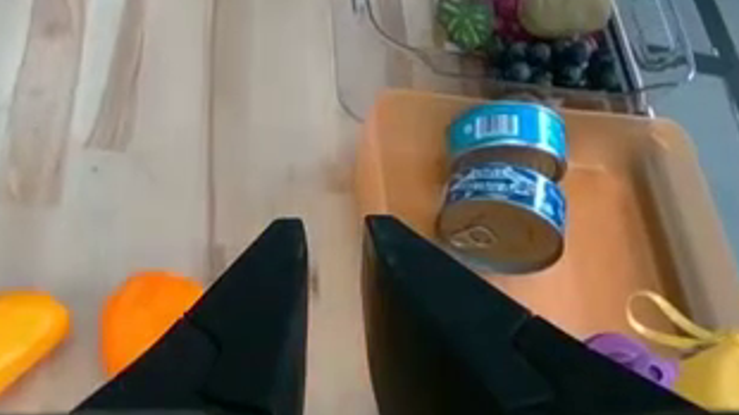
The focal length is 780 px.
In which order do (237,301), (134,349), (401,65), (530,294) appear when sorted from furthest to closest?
(401,65) > (530,294) > (134,349) > (237,301)

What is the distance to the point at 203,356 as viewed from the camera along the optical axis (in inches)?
2.66

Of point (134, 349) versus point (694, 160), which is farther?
point (694, 160)

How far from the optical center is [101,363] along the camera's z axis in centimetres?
46.0

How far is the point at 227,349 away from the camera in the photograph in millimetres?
69

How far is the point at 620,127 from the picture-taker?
0.615 m

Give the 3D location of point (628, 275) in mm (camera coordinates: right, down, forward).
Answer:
(191, 49, 618)

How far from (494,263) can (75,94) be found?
323mm

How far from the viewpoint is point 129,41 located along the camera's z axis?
0.570m

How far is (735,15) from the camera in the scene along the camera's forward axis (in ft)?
7.468

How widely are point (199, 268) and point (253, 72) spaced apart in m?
0.169

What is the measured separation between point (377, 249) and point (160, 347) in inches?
1.36

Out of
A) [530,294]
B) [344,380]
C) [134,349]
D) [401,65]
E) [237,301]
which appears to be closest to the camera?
[237,301]

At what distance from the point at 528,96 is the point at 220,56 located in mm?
241

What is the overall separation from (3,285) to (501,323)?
45.1cm

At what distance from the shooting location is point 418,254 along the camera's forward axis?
94mm

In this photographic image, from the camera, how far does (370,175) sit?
0.527 metres

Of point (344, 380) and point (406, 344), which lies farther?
point (344, 380)

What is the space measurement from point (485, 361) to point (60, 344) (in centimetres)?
43.8

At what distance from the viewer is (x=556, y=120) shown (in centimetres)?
56.0

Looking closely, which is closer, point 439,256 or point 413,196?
point 439,256

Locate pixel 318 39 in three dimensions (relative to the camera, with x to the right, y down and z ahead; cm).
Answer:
(-4.3, -13.8, 63.0)

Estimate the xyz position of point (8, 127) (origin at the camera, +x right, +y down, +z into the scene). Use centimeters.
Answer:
(-24.8, -5.4, 50.5)
